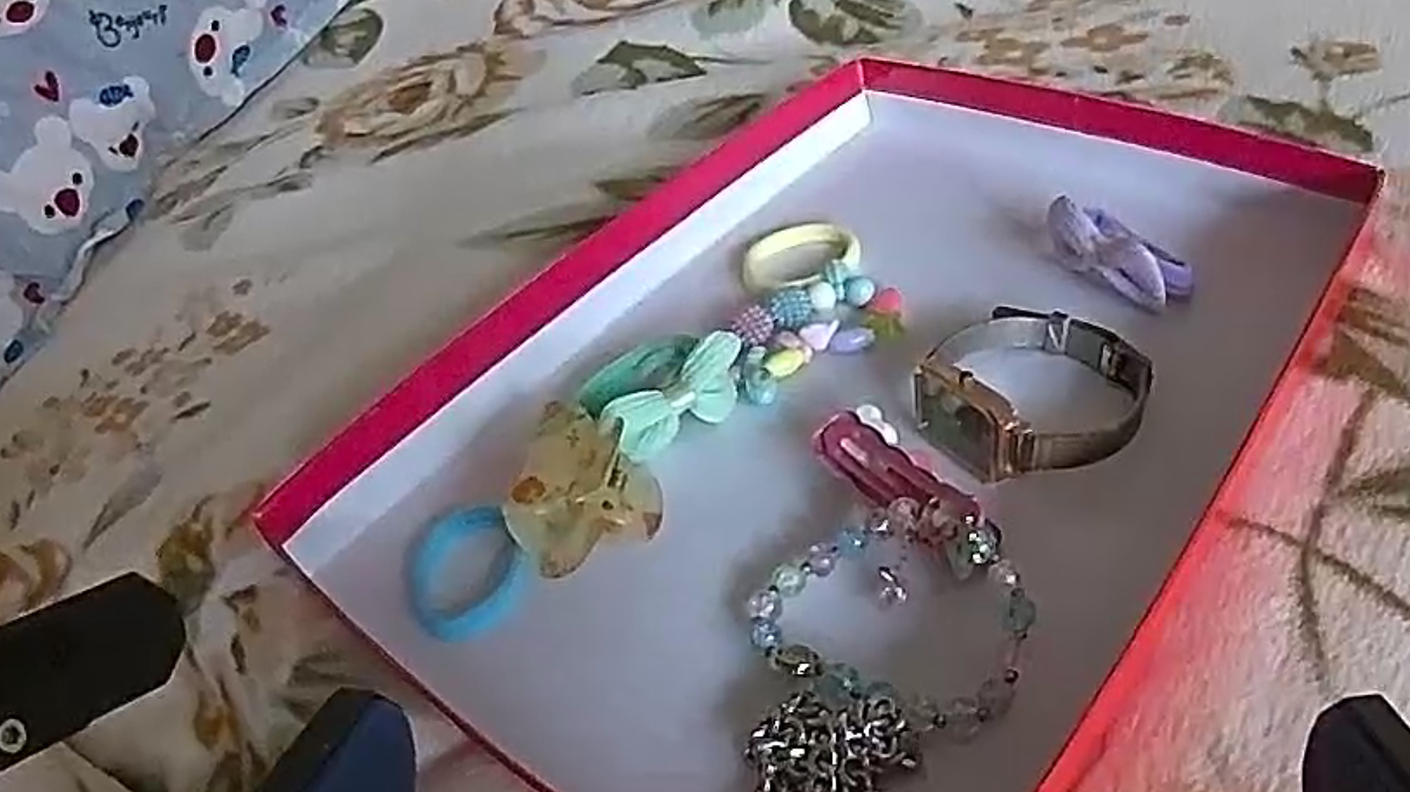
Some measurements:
<question>Is the watch @ 968,416 too wide for fingers limited to a 3 cm opening? (Y/N)</question>
<answer>Y</answer>
<question>Which horizontal direction must the watch @ 968,416 itself travel to be centred in the picture?</question>
<answer>left</answer>
